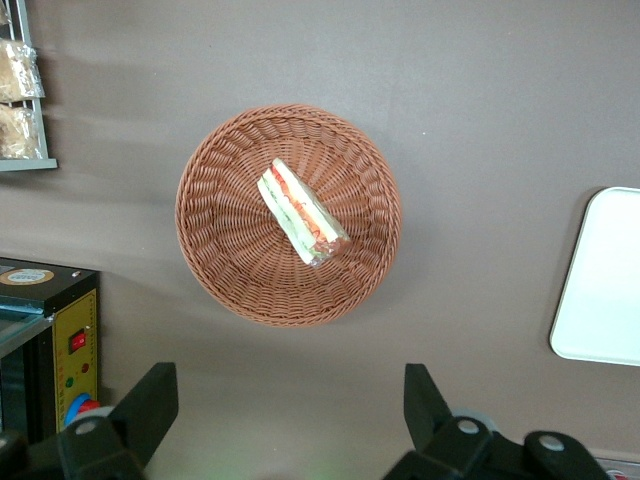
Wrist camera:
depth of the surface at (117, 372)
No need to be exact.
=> Close to 62 cm.
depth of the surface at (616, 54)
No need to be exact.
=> Close to 49 cm.
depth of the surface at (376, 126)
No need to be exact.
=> Close to 52 cm.
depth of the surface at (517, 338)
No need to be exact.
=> Close to 60 cm.
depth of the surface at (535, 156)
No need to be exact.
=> Close to 53 cm.
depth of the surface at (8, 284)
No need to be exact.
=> Close to 49 cm.
